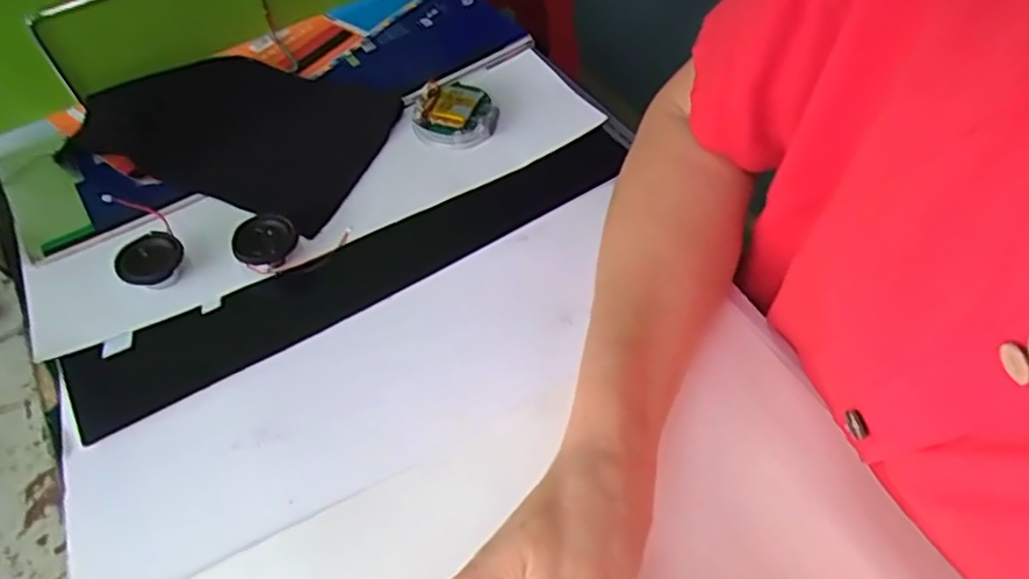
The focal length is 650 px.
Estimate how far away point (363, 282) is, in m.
0.384
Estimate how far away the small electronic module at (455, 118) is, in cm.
45.1
